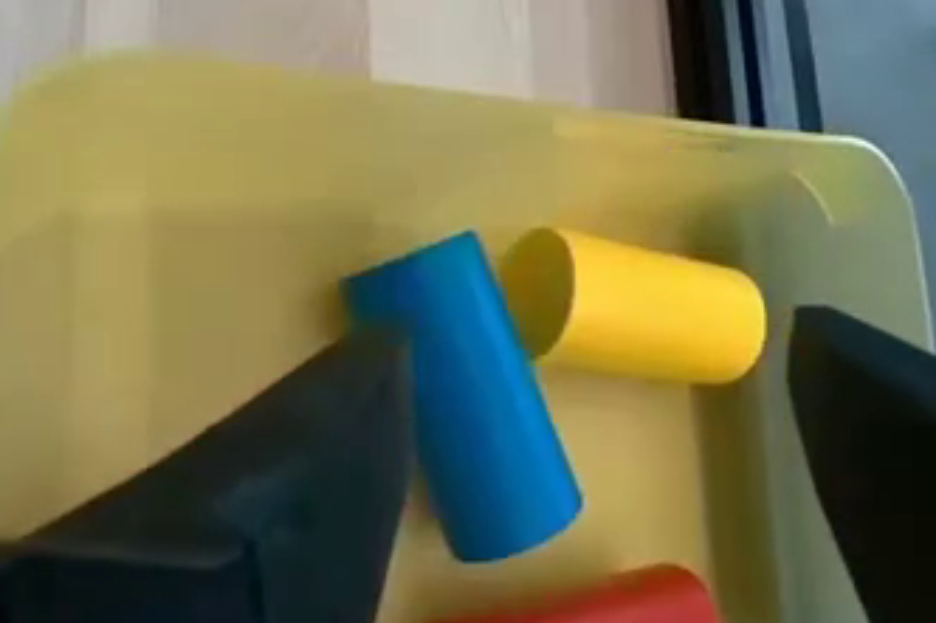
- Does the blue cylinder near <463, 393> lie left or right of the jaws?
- Left.
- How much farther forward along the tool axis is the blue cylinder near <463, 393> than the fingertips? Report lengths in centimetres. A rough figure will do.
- Roughly 6 centimetres.
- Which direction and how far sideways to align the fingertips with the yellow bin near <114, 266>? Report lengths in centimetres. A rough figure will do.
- Left: 8 centimetres.
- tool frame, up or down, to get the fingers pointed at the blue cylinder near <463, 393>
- Down.
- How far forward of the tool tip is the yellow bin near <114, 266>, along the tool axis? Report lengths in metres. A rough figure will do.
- Roughly 0.06 metres.
